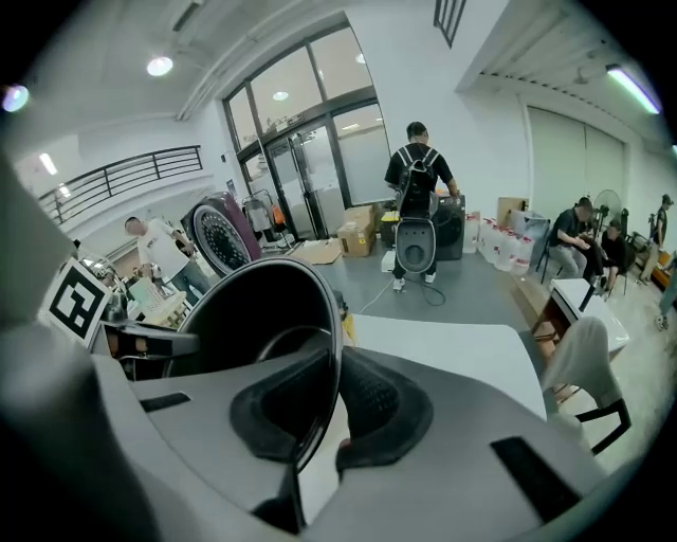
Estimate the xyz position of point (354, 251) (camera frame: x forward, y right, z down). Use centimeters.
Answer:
(254.8, 29.7, -25.2)

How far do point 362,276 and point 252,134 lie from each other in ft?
13.093

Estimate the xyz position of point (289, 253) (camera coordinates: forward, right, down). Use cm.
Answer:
(342.2, -103.7, -29.8)

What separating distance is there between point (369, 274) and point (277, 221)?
2309 mm

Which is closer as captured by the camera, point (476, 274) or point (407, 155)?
point (407, 155)

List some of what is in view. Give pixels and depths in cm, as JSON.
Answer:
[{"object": "pot", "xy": [264, 319], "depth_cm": 18.4}]

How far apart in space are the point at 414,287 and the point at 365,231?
1.125 meters

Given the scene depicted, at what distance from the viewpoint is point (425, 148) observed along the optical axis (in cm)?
99.7

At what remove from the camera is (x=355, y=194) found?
2889 millimetres

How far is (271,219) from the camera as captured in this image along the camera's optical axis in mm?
3597

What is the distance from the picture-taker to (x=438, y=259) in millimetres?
1938

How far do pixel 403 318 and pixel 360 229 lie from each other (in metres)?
1.456

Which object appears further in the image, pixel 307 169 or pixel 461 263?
pixel 307 169

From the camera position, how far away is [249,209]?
10.616ft

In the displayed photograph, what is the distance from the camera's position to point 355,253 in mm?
2563

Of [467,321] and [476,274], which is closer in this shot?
[467,321]

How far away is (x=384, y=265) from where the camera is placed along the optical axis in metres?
2.004

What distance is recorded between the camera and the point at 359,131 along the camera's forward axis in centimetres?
225.4
